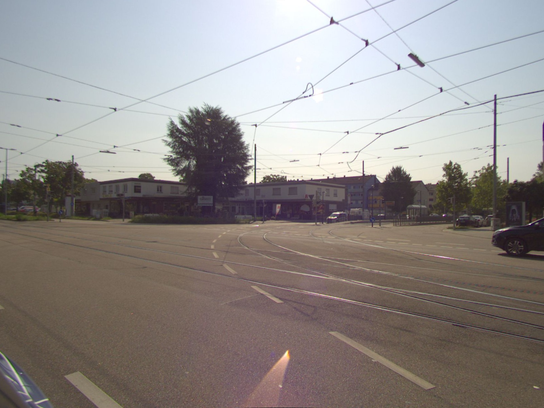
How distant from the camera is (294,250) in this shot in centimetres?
1355

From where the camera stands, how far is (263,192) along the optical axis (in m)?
68.7

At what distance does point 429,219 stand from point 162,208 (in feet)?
147

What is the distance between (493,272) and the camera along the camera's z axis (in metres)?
8.76

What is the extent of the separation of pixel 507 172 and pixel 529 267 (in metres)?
59.0

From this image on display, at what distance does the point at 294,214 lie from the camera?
218ft

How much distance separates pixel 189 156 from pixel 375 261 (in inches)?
1782

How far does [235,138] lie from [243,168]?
5.39 meters

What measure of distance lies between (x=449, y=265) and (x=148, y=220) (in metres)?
42.1

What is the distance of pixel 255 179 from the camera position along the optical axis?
2061 inches

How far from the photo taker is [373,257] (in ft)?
38.6

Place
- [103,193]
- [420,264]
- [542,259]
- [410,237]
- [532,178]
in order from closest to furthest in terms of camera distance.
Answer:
[420,264] → [542,259] → [410,237] → [532,178] → [103,193]

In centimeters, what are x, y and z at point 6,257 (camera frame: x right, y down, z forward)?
(-835, 163, 1098)

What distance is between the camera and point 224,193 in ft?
184

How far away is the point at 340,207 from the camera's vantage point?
70811mm

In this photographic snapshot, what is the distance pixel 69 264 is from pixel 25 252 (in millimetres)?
4235

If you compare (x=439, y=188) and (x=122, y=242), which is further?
(x=439, y=188)

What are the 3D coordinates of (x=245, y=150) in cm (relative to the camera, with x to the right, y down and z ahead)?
(-424, -828, 5409)

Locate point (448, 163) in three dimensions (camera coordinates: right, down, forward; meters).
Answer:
(20.26, -4.57, 38.27)

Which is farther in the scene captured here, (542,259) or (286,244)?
(286,244)

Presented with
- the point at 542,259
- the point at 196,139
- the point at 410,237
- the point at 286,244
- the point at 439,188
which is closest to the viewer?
the point at 542,259

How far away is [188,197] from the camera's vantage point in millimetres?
58287

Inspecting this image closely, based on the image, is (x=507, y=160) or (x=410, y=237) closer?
(x=410, y=237)
